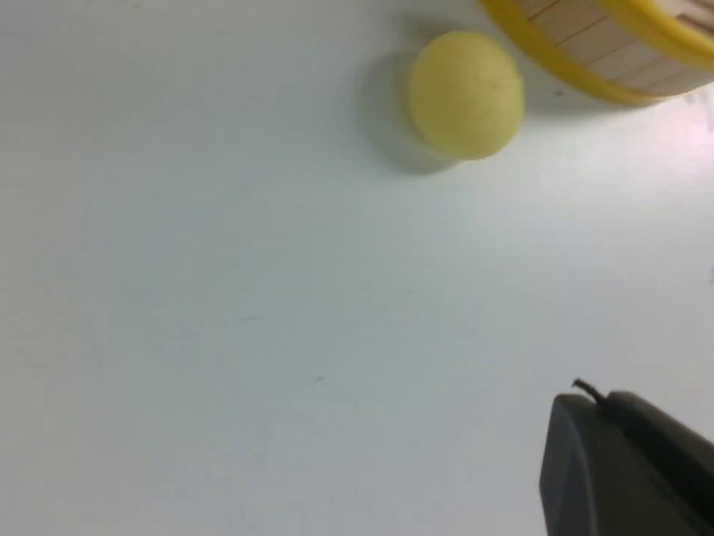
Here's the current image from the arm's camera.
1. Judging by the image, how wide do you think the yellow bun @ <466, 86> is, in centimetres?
4.9 centimetres.
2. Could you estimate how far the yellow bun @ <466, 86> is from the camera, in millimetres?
276 millimetres.
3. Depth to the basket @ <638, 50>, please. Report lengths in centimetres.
30.3 centimetres.
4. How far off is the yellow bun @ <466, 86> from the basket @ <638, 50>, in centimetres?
9.0 centimetres.
